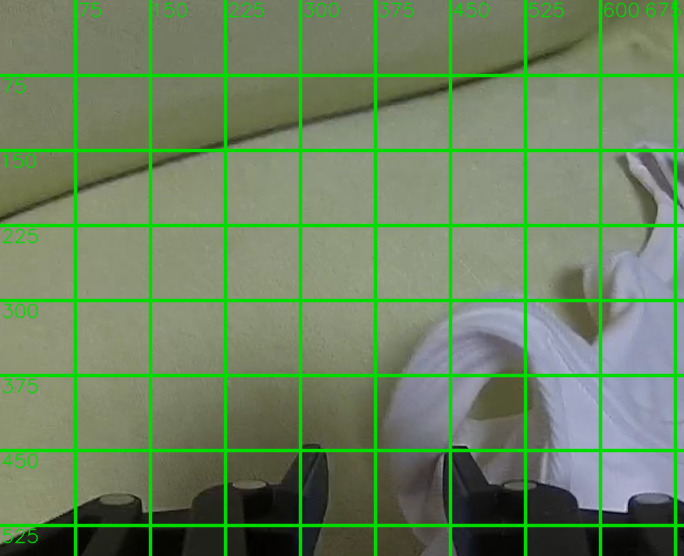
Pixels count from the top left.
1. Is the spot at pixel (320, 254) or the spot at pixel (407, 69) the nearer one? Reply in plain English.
Of the spot at pixel (320, 254) and the spot at pixel (407, 69), the lower depth value goes to the spot at pixel (320, 254).
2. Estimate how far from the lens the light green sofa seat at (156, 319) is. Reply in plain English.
The z-distance from the camera to the light green sofa seat at (156, 319) is 22.7 cm.
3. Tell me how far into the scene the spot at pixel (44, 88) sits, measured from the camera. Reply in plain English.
Relative to the camera, the spot at pixel (44, 88) sits at a depth of 22.0 cm.
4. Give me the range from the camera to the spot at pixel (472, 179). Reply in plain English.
Measured from the camera, the spot at pixel (472, 179) is 28.9 cm away.
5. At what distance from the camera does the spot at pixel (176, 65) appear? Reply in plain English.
The spot at pixel (176, 65) is at a depth of 24.3 cm.
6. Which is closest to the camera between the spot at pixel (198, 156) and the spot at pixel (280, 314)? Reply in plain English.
Between the spot at pixel (198, 156) and the spot at pixel (280, 314), the one more in the foreground is the spot at pixel (280, 314).
